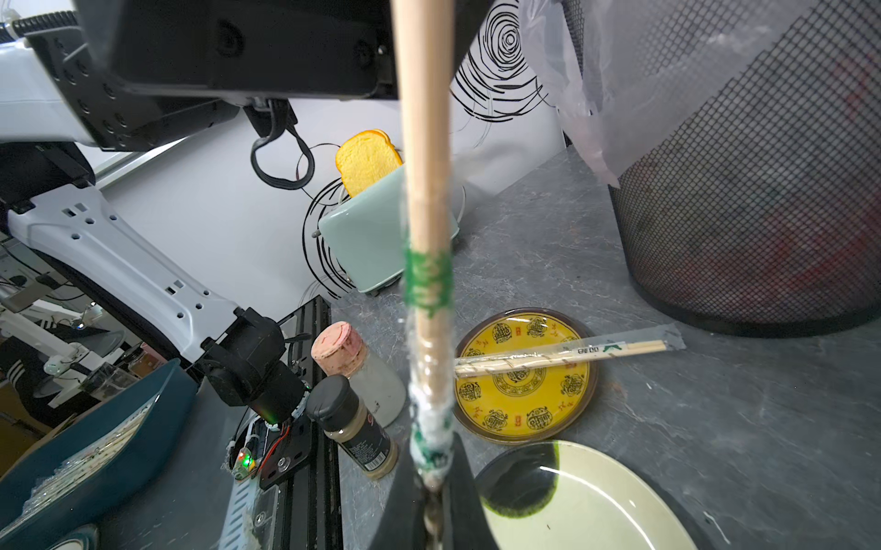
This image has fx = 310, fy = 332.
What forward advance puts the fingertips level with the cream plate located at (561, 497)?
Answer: 69 mm
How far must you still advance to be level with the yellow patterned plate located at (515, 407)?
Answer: 145 mm
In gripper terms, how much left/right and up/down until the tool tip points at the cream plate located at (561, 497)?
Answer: right: 92 mm, down: 145 mm
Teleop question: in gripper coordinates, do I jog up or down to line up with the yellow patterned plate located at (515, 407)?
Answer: down
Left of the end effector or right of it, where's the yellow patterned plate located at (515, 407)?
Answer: right
